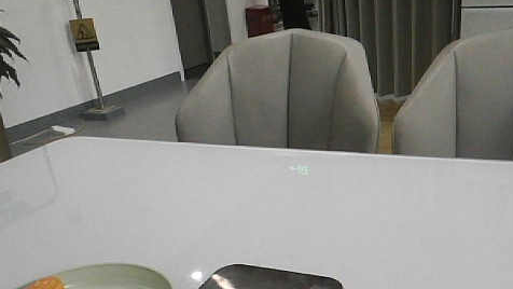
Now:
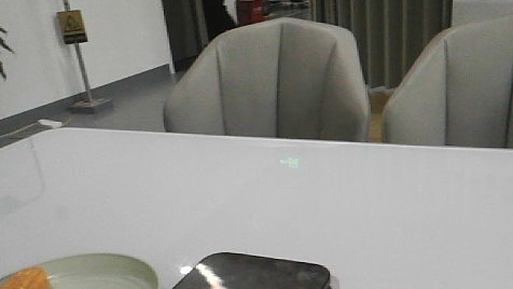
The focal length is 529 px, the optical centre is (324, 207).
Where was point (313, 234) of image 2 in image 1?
[324, 245]
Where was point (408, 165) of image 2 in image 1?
[419, 176]
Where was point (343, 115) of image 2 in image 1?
[353, 126]
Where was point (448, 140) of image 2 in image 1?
[459, 151]
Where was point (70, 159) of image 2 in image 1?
[84, 168]
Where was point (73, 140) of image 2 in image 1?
[87, 149]
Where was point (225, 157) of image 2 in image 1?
[237, 168]
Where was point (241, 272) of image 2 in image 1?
[255, 284]
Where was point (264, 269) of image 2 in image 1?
[277, 281]
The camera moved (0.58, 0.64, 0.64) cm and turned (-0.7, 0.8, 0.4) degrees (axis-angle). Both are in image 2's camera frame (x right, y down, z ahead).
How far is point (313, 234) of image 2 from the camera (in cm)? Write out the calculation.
In image 1: (324, 245)
Lens distortion: small
Without the rotation = (324, 245) rotated by (0.7, -0.8, -0.4) degrees = (317, 239)
Shift in y = 239 − 234 = 5 px, too small to triangulate
Depth by eye ≈ 64.6 cm
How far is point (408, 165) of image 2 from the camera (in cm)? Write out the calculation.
In image 1: (419, 176)
Lens distortion: small
Without the rotation = (419, 176) rotated by (0.7, -0.8, -0.4) degrees = (411, 169)
Shift in y = 169 − 165 = 4 px, too small to triangulate
Depth by eye ≈ 83.4 cm
